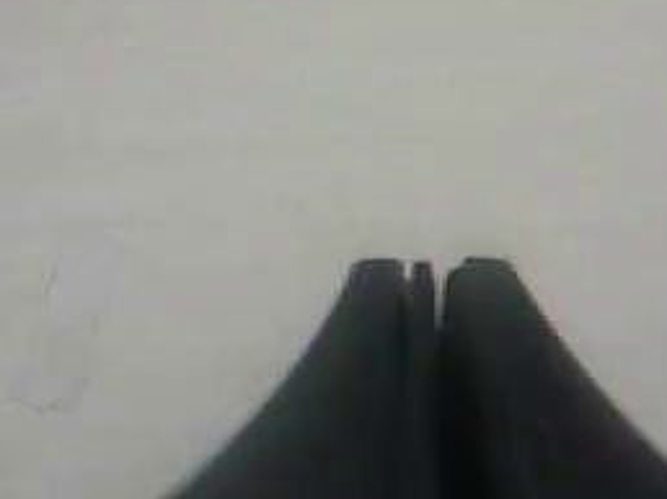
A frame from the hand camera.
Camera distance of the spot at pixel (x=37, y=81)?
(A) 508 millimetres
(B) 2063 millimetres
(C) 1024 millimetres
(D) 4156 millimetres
(A)
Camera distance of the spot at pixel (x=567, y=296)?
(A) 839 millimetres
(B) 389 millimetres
(B)
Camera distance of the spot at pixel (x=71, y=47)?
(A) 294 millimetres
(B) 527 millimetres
(B)
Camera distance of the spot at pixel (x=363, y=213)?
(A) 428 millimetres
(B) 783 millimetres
(A)
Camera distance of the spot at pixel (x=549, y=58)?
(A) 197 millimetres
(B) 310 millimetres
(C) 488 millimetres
(C)
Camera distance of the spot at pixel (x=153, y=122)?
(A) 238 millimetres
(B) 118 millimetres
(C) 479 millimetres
(C)
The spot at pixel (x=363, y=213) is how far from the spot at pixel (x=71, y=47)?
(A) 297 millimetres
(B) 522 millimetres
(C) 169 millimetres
(C)
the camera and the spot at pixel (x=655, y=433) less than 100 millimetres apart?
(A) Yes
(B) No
(B)
